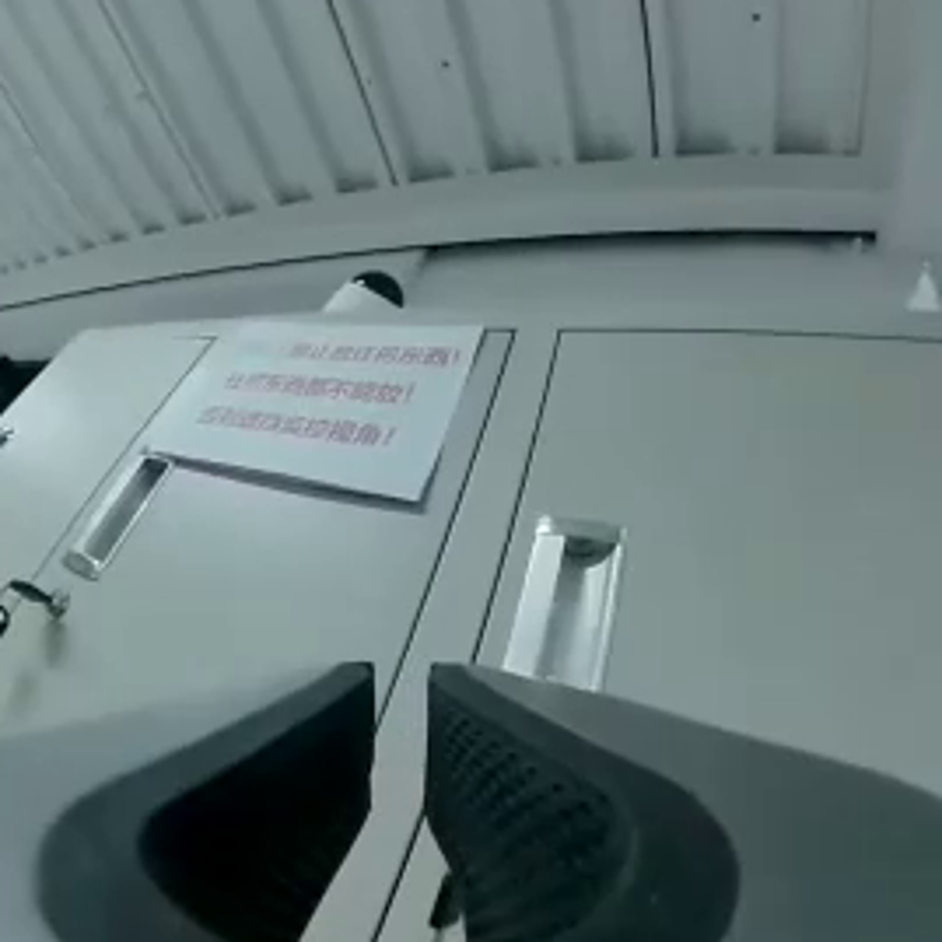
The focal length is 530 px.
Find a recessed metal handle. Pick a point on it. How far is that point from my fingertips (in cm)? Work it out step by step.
Where the fingertips would meet: pixel (370, 665), depth: about 10.7 cm
Recessed metal handle: pixel (562, 628), depth: about 21.6 cm
Ahead = object depth - fingertip depth = 21.6 - 10.7 = 10.9 cm
Right of the fingertips: about 7.6 cm
Down from the fingertips: about 3.9 cm
Straight-line distance = sqrt(ahead^2 + right^2 + down^2) = sqrt(10.9^2 + 7.6^2 + 3.9^2) = 13.8 cm
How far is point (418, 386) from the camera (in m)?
0.348
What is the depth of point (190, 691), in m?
0.237
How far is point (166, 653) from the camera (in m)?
0.256
